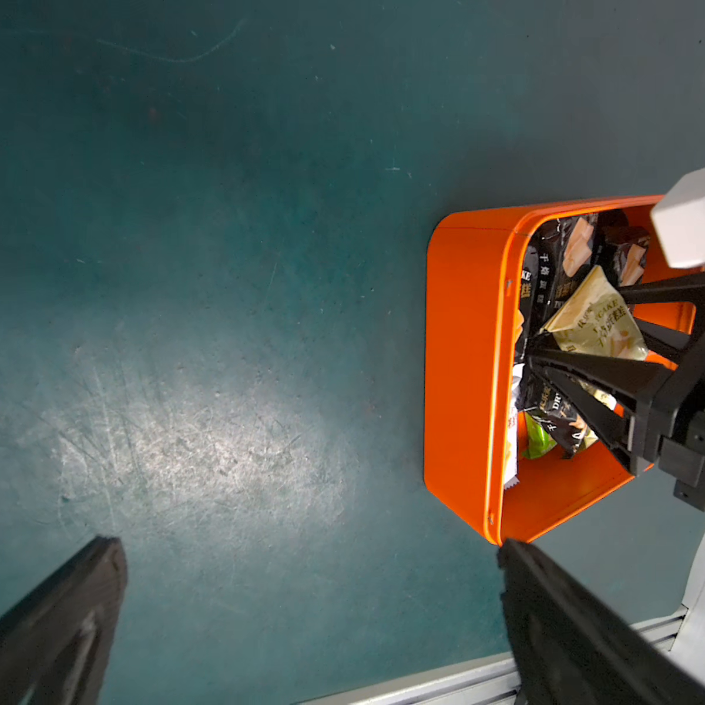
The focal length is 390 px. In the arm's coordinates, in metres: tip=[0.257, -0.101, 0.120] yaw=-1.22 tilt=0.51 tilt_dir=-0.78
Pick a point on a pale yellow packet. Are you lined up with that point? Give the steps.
Pale yellow packet: at (594, 326)
Going straight down, the gripper lands at: (211, 401)
Offset right in the picture ≈ 0.221 m
Offset up in the picture ≈ 0.020 m
Picture right, in the arm's axes = (cos(yaw), sin(yaw)) = (cos(-1.22), sin(-1.22)) = (0.344, -0.939)
Picture up, in the arm's axes = (-sin(yaw), cos(yaw)) = (0.939, 0.344)
Move = offset right · picture right + offset up · picture up = 0.221 · (0.344, -0.939) + 0.020 · (0.939, 0.344) = (0.095, -0.201) m
Target = tip + move = (0.257, -0.101) + (0.095, -0.201) = (0.352, -0.302) m
Distance to move = √(0.095² + (-0.201)²) = 0.222 m
Lined up (within 0.02 m)? 0.222 ≥ 0.02, so no
